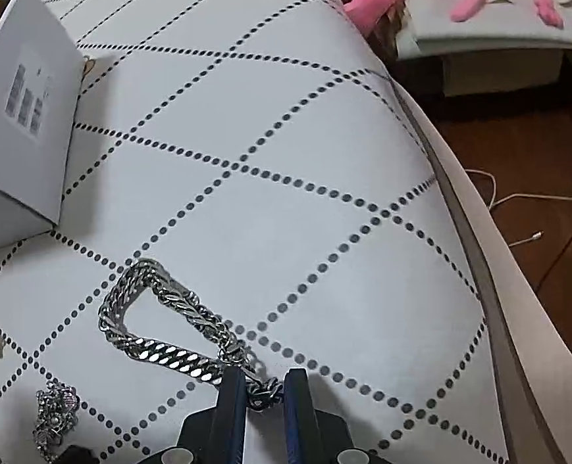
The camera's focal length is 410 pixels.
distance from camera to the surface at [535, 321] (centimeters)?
It's about 15.7 cm away.
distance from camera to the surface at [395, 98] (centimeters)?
It's about 18.1 cm away.
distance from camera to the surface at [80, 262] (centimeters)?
It's about 16.2 cm away.
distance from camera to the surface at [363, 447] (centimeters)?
It's about 11.3 cm away.
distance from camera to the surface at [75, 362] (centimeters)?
It's about 14.5 cm away.
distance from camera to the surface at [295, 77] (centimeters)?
It's about 17.1 cm away.
